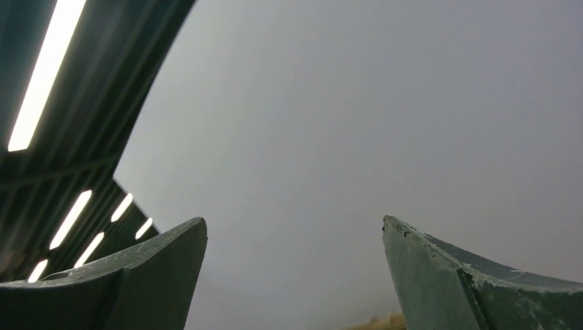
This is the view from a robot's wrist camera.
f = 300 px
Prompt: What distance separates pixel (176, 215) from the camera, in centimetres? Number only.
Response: 92.0

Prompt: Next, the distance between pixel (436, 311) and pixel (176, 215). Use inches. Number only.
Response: 36.8

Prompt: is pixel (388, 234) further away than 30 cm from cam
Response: nope

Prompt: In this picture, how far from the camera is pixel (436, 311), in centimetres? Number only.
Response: 9.0

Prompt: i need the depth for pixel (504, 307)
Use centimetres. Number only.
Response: 6.1

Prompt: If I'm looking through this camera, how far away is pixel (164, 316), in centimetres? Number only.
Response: 10.0

